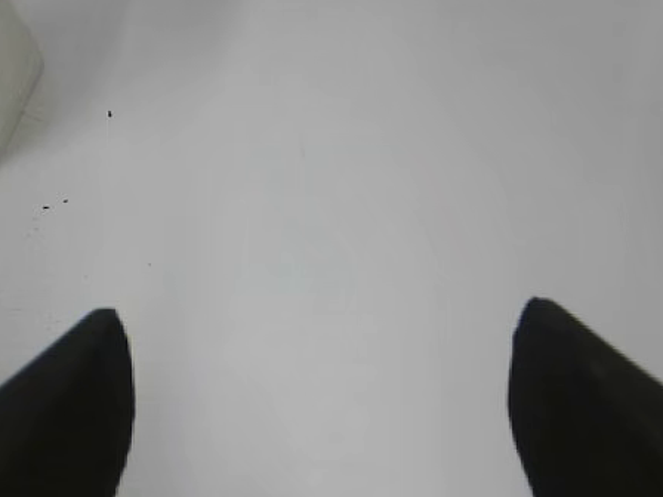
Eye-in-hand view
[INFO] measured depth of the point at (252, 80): 47 cm
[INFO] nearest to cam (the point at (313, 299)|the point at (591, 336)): the point at (591, 336)
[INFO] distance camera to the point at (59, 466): 9 cm
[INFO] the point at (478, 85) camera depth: 45 cm
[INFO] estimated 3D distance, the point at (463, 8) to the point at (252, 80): 16 cm
